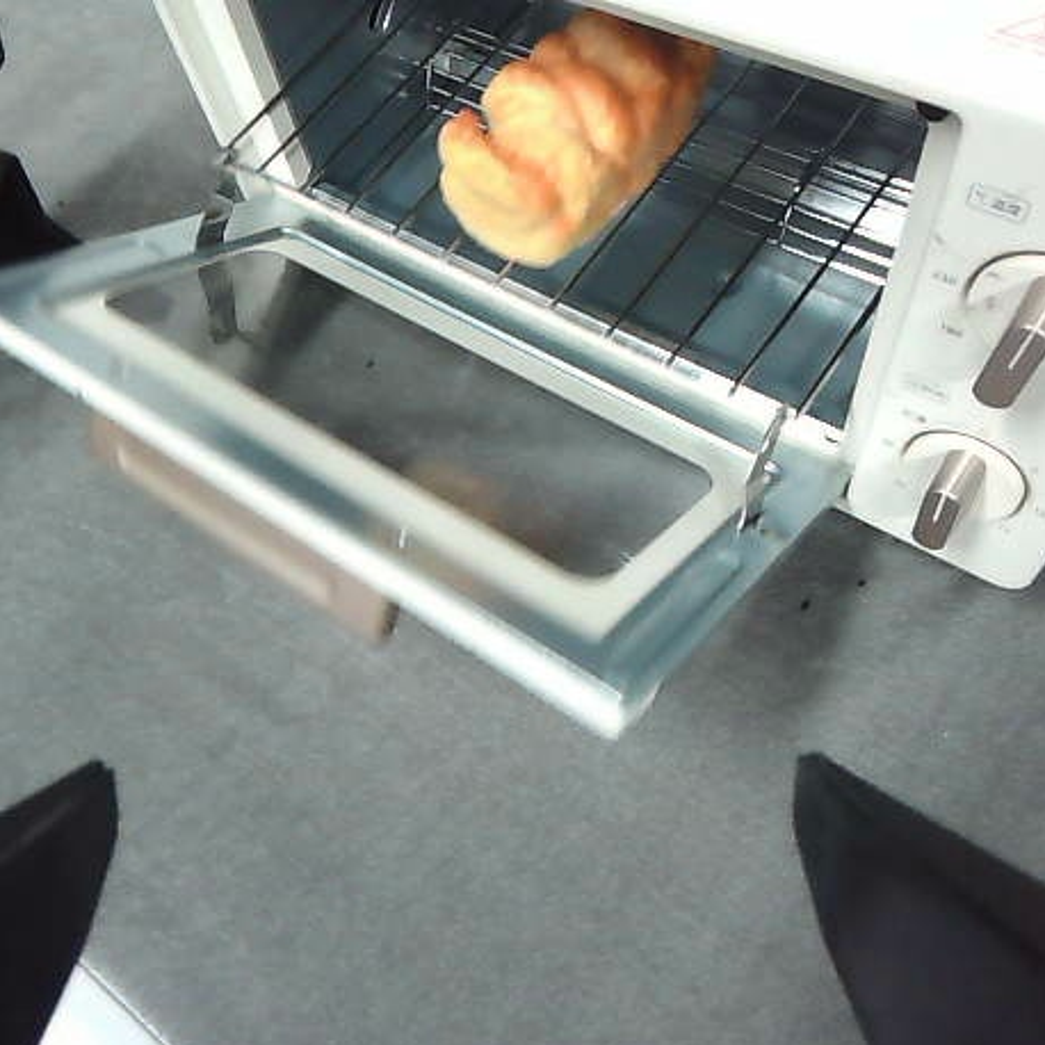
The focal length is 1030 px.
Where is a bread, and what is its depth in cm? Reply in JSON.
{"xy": [589, 115], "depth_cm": 32.8}
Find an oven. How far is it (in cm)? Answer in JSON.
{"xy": [804, 295], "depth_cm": 42.2}
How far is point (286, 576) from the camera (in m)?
0.42
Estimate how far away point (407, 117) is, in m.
0.49
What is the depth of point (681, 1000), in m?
0.33
